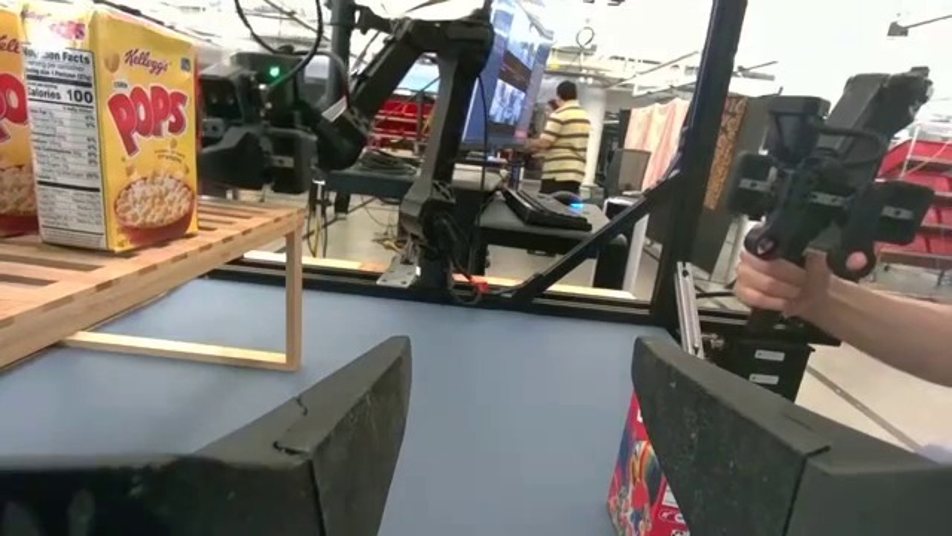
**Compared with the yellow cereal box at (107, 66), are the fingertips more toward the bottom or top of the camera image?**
The fingertips are closer to the bottom edge than the yellow cereal box at (107, 66).

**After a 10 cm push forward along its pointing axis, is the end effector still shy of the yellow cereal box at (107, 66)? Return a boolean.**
True

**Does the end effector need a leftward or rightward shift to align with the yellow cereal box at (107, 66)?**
From what I can see, left.

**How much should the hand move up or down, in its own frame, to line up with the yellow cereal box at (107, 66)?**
You'd move 7.1 cm up.

